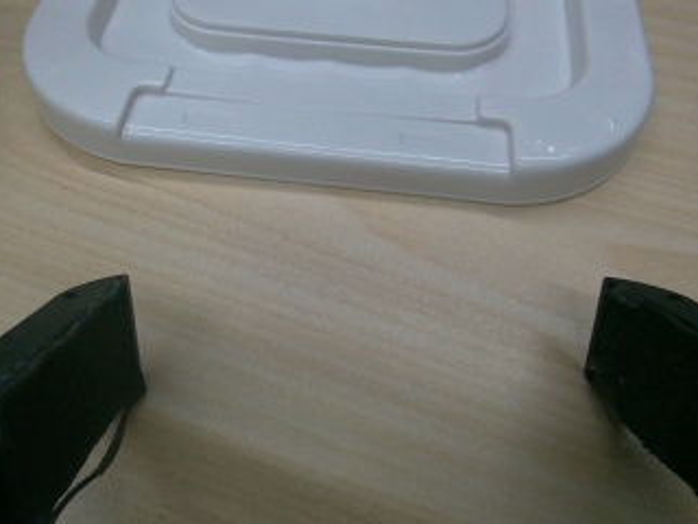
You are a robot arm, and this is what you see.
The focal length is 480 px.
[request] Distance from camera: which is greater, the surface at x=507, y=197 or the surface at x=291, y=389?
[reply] the surface at x=507, y=197
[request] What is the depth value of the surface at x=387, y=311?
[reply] about 10.5 centimetres
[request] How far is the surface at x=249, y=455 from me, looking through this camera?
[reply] about 9.0 centimetres
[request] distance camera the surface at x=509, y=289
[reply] about 10.9 centimetres
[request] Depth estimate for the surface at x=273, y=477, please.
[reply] about 8.8 centimetres
